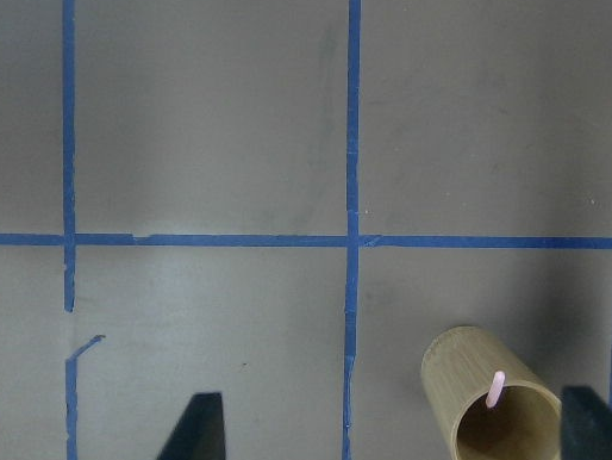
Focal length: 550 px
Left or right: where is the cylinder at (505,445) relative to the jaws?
right
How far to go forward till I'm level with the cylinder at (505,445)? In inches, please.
10.0
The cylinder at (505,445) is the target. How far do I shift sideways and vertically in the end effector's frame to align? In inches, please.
right: 4.3; down: 6.3
